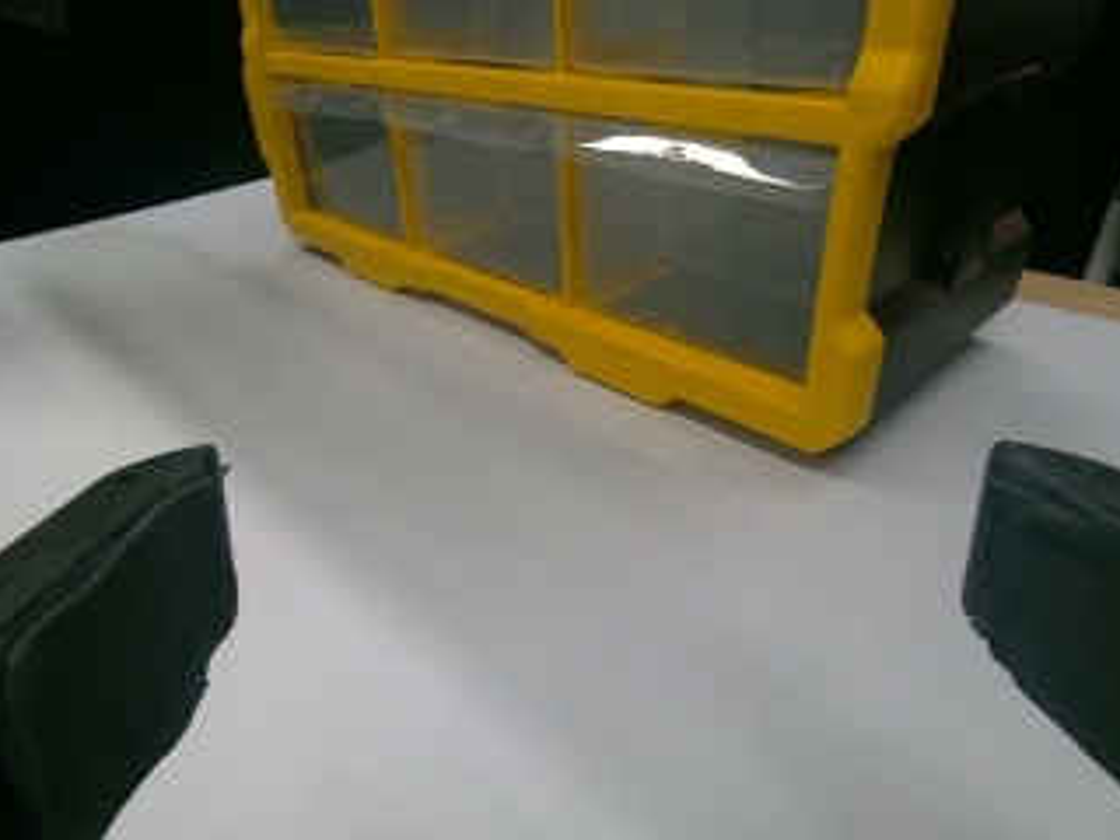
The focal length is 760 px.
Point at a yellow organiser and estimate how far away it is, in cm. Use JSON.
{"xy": [698, 183], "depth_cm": 25.2}
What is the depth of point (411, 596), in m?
0.226
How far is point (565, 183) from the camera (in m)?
0.308
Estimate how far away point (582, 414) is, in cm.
30.9
